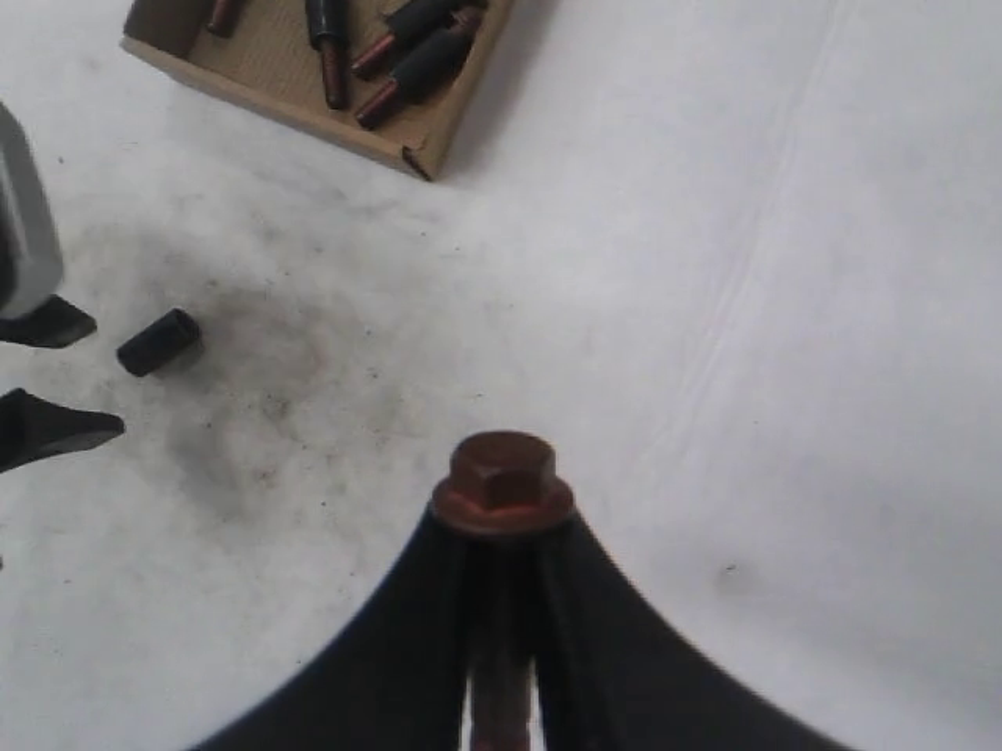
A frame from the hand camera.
**Question:** How wide is the sleeve from the gripper's point of view? Roughly is fine.
**Answer:** 2 cm

**Question:** How far does the camera sit from the cardboard box?
A) 24 cm
B) 48 cm
C) 34 cm
**Answer:** C) 34 cm

**Question:** I'm trying to tell which is farther from the camera, the copper-coloured bolt or the sleeve.
A) the sleeve
B) the copper-coloured bolt
**Answer:** A) the sleeve

